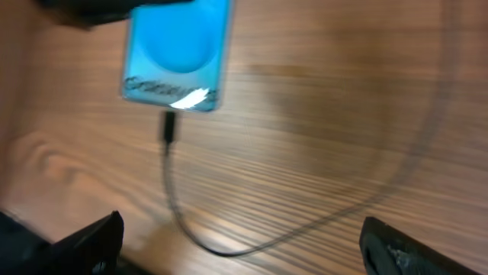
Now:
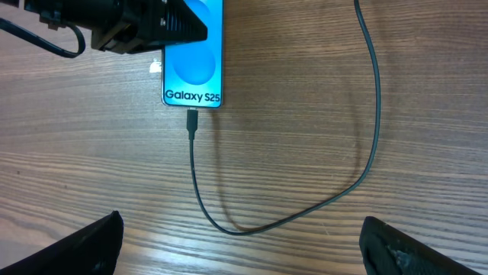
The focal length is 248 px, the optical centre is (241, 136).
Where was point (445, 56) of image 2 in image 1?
out of view
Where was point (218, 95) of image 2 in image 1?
moved
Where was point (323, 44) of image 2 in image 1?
[418, 67]
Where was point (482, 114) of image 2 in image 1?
out of view
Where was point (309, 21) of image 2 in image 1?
[406, 43]
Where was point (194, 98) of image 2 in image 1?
moved
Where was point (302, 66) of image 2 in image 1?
[392, 86]
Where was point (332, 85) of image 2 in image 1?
[422, 107]
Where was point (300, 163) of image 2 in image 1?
[375, 180]
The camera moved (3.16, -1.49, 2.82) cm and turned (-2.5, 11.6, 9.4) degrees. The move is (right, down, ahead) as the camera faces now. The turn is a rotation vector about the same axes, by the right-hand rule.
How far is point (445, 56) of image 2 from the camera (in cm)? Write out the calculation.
Match in image 1: out of view, so can't triangulate
Estimated depth ≈ 23.8 cm
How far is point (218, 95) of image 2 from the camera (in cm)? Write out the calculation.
Match in image 1: it moved, so can't triangulate
Estimated depth ≈ 28.8 cm
